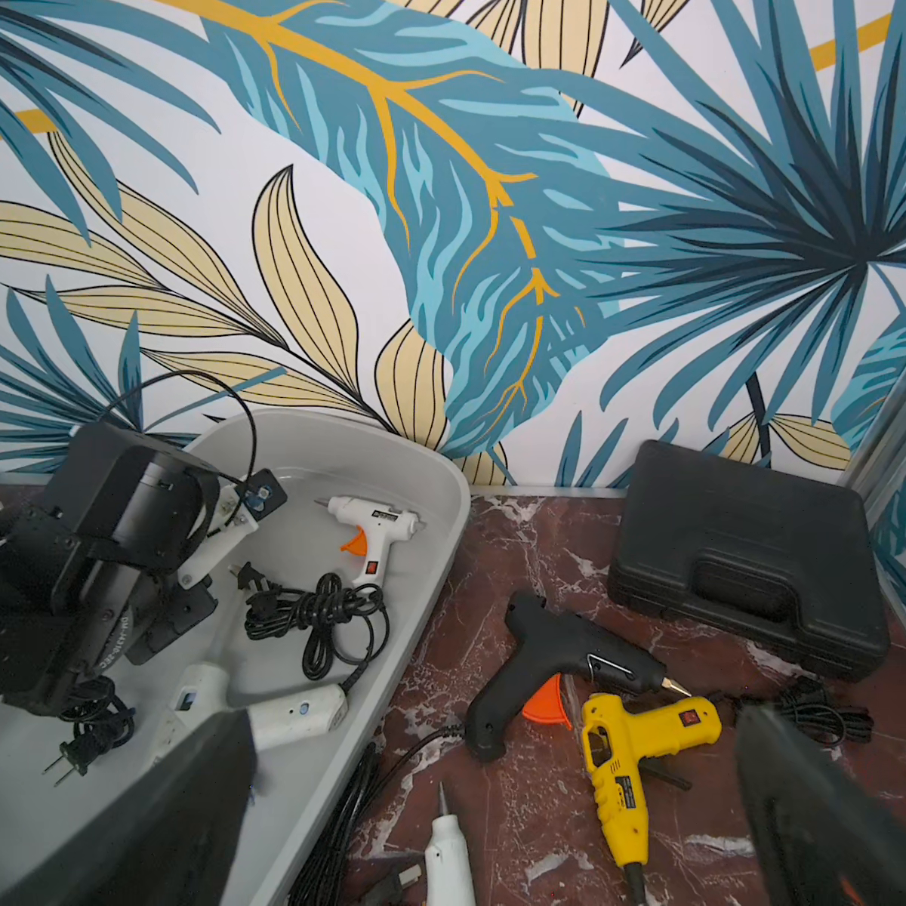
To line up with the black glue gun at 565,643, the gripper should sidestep right.
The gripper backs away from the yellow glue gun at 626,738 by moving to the left.
